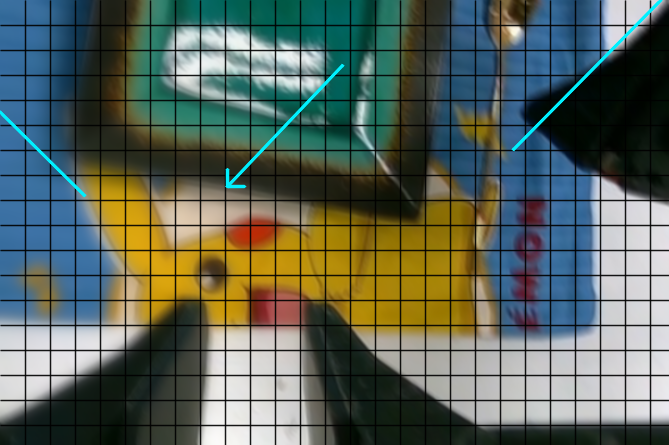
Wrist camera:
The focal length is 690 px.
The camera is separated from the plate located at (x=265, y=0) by 367 mm.
